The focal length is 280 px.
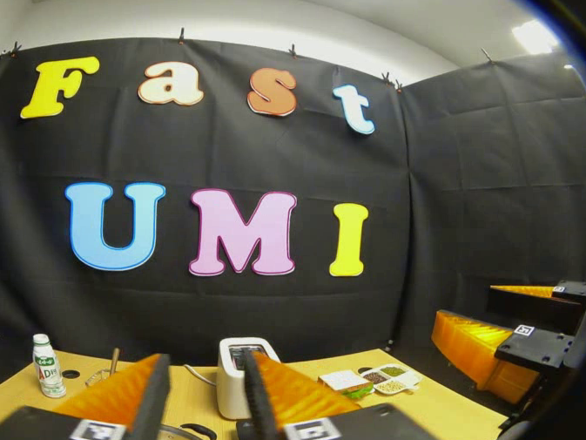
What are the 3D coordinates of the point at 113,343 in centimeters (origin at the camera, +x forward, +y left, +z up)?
(70.5, 56.9, -48.6)

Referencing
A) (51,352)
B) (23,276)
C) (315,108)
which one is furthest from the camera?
(315,108)

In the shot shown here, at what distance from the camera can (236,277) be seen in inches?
34.83

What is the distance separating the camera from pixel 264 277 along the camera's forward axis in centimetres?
91.7

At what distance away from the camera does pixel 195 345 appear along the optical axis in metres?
0.81

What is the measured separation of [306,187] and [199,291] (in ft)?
1.80

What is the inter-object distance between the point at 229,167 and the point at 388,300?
0.87 meters

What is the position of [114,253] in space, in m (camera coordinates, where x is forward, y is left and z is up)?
(0.735, 0.552, -0.120)

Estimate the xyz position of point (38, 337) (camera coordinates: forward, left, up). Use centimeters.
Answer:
(35.7, 51.8, -30.0)

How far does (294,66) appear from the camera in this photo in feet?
3.45

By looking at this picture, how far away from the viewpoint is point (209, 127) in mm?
892

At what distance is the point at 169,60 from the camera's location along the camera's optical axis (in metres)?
0.86

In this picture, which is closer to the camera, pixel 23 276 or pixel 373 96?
pixel 23 276

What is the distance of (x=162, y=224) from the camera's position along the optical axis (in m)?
0.81

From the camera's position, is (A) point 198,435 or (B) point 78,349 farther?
(B) point 78,349

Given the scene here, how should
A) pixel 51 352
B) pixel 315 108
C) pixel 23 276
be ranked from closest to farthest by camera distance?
pixel 51 352
pixel 23 276
pixel 315 108

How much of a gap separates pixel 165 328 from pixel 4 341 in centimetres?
64.4

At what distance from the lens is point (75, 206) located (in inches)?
27.19

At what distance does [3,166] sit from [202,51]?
0.95 m

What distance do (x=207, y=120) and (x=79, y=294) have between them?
81.4 centimetres

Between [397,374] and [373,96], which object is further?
[373,96]

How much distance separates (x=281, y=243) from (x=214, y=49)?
36.83 inches

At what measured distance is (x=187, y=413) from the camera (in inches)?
18.11
